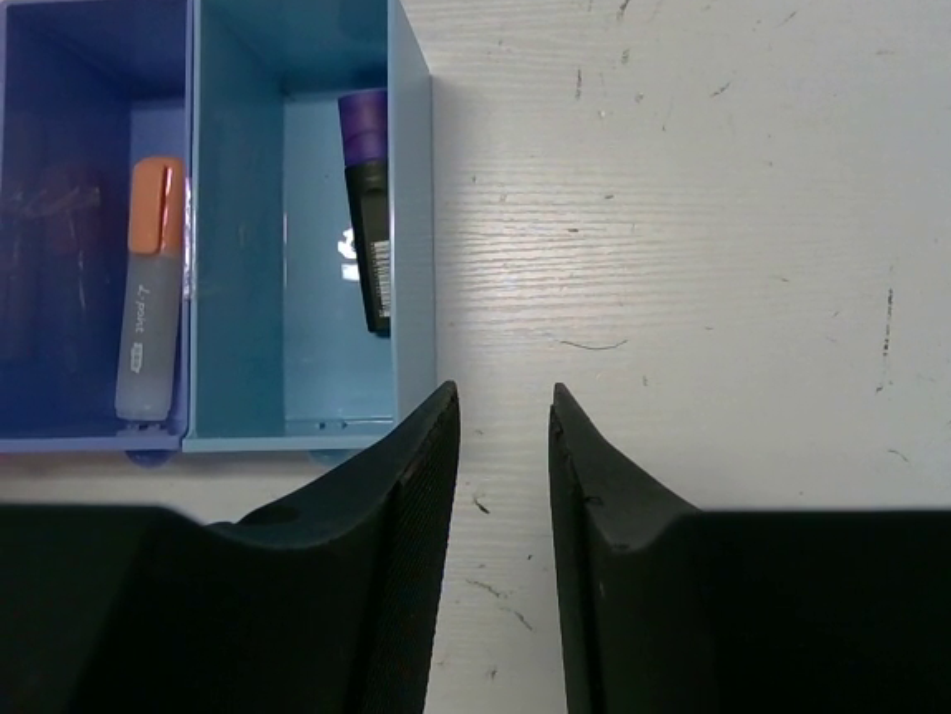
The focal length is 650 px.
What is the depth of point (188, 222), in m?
0.228
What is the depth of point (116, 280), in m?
0.289
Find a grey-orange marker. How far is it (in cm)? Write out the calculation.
Pixel: (149, 300)
Edge pixels: (143, 422), (161, 158)
Apparent span = sqrt((161 - 143)**2 + (422 - 158)**2) = 265 px
Real span ~ 11.7 cm
Distance from the camera = focal length * real span / apparent span = 650 * 11.7 / 265 = 28.7 cm
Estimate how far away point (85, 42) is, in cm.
26.1
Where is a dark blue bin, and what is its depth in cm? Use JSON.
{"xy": [50, 250], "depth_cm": 25.4}
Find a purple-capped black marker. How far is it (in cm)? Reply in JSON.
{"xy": [368, 201], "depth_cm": 27.5}
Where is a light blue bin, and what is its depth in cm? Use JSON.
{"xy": [282, 332], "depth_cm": 29.1}
